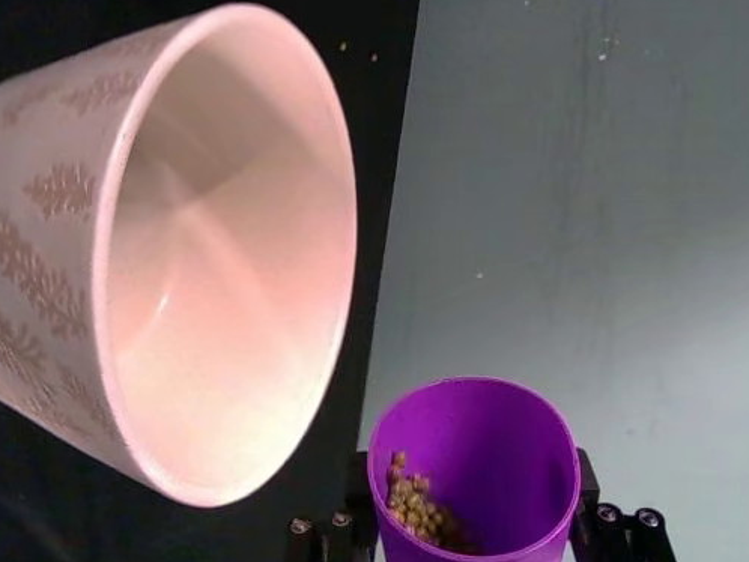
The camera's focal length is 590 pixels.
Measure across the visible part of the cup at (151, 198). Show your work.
Actual size: about 9.6 cm
Endpoints: (151, 29), (151, 486)
Size in pixels = 486 - 29 = 457 px
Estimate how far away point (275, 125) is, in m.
0.20
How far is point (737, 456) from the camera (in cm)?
69.1
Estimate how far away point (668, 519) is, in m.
0.69
